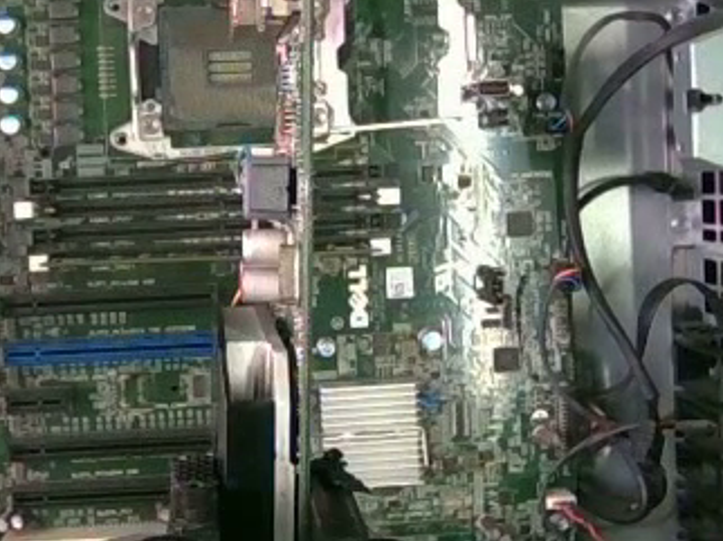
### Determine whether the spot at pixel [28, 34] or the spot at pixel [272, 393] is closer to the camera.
spot at pixel [272, 393]

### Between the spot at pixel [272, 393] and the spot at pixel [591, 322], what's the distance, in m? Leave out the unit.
0.295

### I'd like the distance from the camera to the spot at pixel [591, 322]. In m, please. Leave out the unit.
0.411

